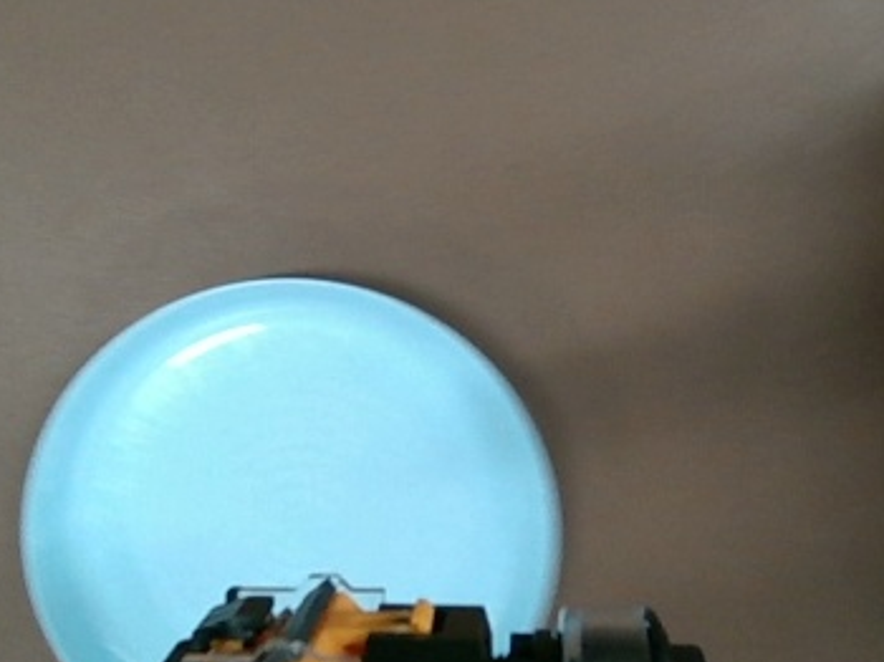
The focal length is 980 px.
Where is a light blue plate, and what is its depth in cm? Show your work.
Location: (284, 430)
Edge pixels: (24, 530), (537, 429)
Size in the image = √((537 - 24)² + (530 - 429)²) = 523 px
True size ≈ 18.0 cm
Depth = focal length × true size / size in the image = 980 × 18.0 / 523 = 33.7 cm
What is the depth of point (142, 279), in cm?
34.5
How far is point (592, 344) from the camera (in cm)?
36.0
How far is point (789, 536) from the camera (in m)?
0.375
